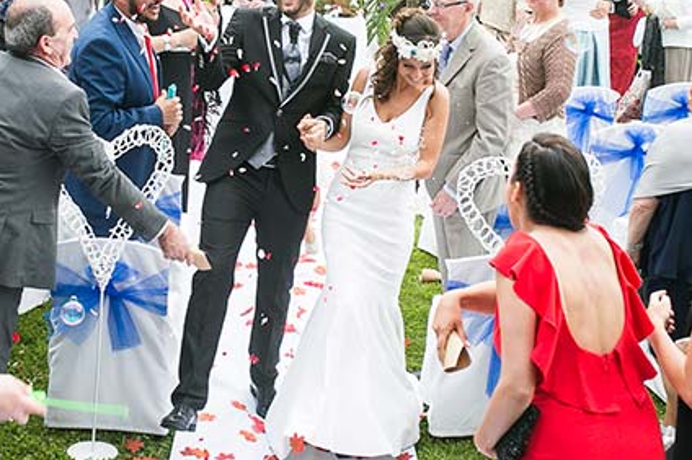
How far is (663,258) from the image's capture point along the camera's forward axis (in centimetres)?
573

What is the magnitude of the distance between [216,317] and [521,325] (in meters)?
3.04

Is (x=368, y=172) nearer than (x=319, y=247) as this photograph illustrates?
Yes

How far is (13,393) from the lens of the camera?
329 cm

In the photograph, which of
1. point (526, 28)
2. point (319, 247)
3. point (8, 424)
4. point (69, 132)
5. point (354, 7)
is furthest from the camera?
point (354, 7)

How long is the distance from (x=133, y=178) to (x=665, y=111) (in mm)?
2717

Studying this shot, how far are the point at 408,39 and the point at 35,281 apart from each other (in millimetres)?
1994

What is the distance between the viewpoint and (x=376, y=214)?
6.71 meters

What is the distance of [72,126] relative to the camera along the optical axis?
586 cm

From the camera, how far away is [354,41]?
6870 millimetres

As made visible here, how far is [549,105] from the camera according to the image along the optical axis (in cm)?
792

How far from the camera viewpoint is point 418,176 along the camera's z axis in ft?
21.8

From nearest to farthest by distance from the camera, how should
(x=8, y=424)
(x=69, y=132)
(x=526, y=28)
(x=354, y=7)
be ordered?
(x=69, y=132), (x=8, y=424), (x=526, y=28), (x=354, y=7)

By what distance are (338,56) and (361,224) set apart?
82 centimetres

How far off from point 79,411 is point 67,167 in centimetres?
150

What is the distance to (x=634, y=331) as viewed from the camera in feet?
13.6

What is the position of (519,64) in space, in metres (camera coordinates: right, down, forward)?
(1.00, -0.96, 8.12)

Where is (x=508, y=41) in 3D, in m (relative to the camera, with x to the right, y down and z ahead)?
(1.14, -1.33, 9.90)

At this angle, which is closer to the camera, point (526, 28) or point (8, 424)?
point (8, 424)

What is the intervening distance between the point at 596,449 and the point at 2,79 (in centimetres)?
311

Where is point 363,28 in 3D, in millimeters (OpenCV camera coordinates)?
(151, -1788, 12429)

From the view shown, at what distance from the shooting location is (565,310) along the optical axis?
3993 mm
